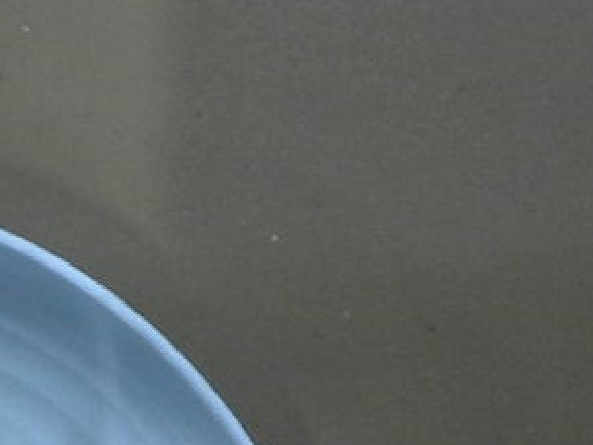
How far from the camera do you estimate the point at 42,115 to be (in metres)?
0.217

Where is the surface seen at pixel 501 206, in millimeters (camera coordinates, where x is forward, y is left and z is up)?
(210, -44, 4)

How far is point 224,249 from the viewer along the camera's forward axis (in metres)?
0.213

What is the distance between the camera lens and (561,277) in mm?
208

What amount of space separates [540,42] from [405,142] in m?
0.037

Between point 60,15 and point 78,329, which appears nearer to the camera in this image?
point 78,329

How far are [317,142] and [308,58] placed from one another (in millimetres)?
19

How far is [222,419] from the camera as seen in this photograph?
0.183 metres

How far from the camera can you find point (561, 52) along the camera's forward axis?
210 mm

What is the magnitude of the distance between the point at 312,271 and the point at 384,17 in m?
0.059

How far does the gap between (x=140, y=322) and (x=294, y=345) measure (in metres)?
0.040

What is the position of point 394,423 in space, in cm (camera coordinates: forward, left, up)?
(20.9, -2.1, -4.3)

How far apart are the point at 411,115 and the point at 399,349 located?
51 mm

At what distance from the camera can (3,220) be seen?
0.710 feet

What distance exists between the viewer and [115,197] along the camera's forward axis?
0.215 m

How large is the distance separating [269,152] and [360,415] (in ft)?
0.198

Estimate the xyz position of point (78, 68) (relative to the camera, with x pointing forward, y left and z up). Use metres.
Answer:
(0.216, 0.051, 0.036)

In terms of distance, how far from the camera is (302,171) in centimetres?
21.2

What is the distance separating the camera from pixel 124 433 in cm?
20.2
